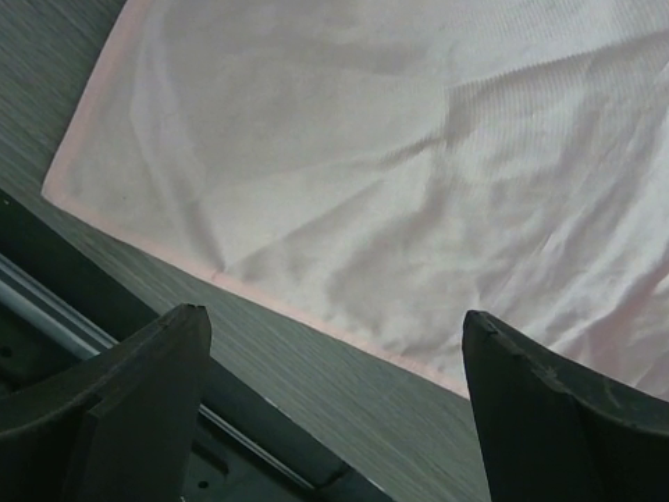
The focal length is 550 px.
- Distance, please: fingertips to the cloth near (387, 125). (in centimeters) A rough figure will do. Number only.
= 15
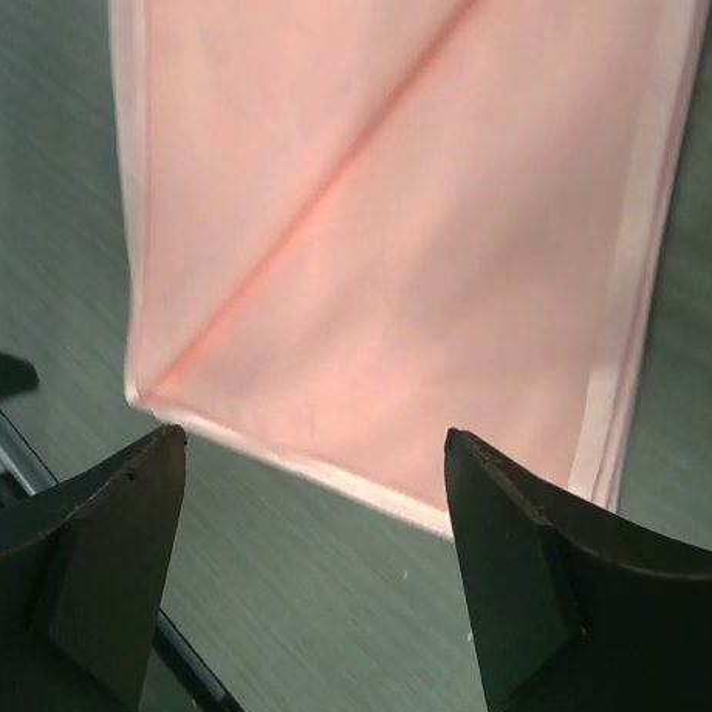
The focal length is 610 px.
- Distance, please: fingertips to the cloth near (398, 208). (in centimeters) A rough figure will do. Number only.
= 10
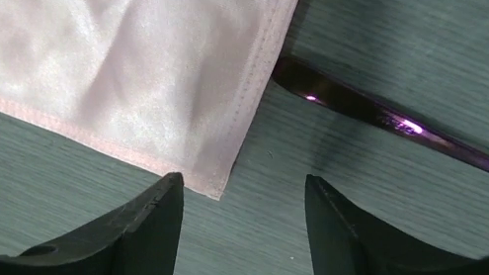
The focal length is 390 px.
- Distance, please: fingertips to the glossy napkin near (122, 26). (in centimeters) A rough figure will do. Number only.
= 7
